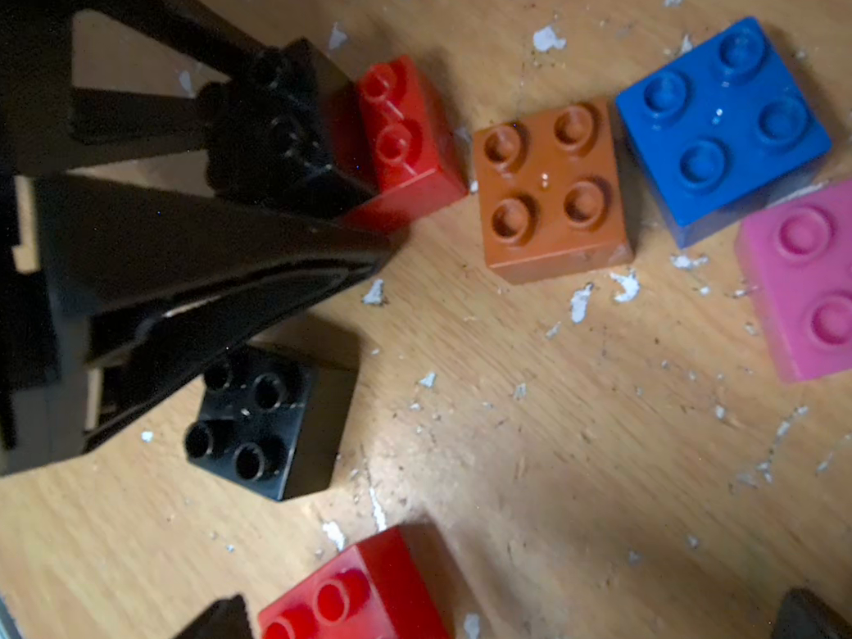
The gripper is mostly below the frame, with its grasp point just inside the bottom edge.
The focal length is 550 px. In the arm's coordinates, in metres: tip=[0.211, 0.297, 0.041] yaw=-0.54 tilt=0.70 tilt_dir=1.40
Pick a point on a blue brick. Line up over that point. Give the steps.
Blue brick: at (726, 129)
Spot straight below the gripper: (545, 572)
Error right in the image ≈ 0.043 m
Error up in the image ≈ 0.086 m
Image right, in the arm's axes = (cos(yaw), sin(yaw)) = (cos(-0.54), sin(-0.54)) = (0.858, -0.514)
Image up, in the arm's axes = (-sin(yaw), cos(yaw)) = (0.514, 0.858)
Move = error right × image right + error up × image up = 0.043 × (0.858, -0.514) + 0.086 × (0.514, 0.858) = (0.081, 0.052) m
Target = tip + move = (0.211, 0.297) + (0.081, 0.052) = (0.292, 0.349) m
Length of the move = √(0.081² + 0.052²) = 0.096 m
Lined up before moving (within 0.02 m)? 0.096 ≥ 0.02, so no
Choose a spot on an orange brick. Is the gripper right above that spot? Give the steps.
Orange brick: at (550, 204)
Spot straight below the gripper: (545, 572)
Error right in the image ≈ 0.007 m
Error up in the image ≈ 0.075 m
Image right, in the arm's axes = (cos(yaw), sin(yaw)) = (cos(-0.54), sin(-0.54)) = (0.858, -0.514)
Image up, in the arm's axes = (-sin(yaw), cos(yaw)) = (0.514, 0.858)
Move = error right × image right + error up × image up = 0.007 × (0.858, -0.514) + 0.075 × (0.514, 0.858) = (0.045, 0.061) m
Target = tip + move = (0.211, 0.297) + (0.045, 0.061) = (0.256, 0.358) m
Length of the move = √(0.045² + 0.061²) = 0.076 m
Lined up (within 0.02 m)? 0.076 ≥ 0.02, so no
